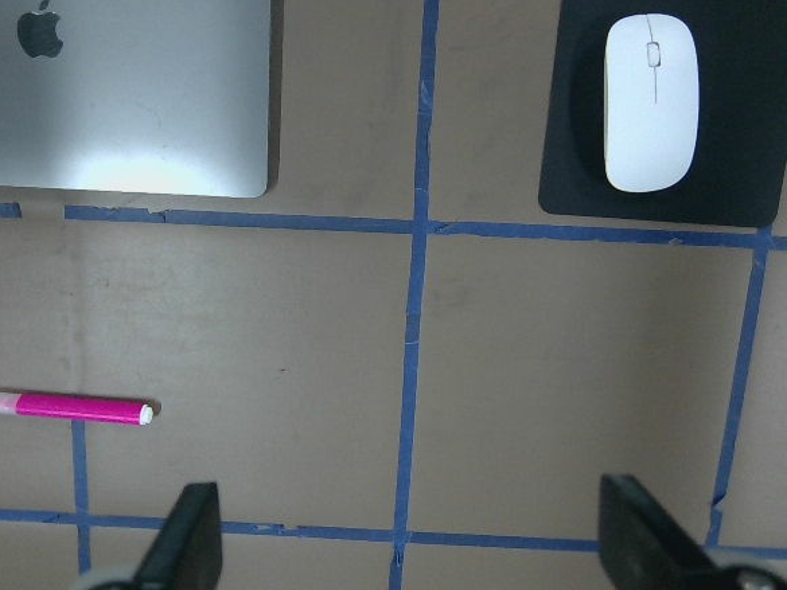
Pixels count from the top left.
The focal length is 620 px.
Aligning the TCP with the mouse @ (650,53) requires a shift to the right.
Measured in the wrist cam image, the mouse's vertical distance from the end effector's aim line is 171 mm up.
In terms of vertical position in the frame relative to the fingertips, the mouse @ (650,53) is further up.
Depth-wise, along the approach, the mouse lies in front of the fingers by 246 mm.
